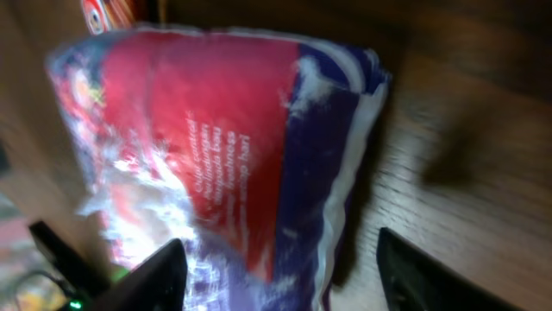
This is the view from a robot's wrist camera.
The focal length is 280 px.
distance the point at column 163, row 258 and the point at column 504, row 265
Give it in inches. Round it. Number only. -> 4
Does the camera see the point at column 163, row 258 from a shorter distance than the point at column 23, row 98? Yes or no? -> yes
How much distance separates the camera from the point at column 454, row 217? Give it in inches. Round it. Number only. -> 4
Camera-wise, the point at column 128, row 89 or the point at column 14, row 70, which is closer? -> point at column 128, row 89
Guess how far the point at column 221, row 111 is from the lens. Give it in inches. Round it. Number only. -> 3
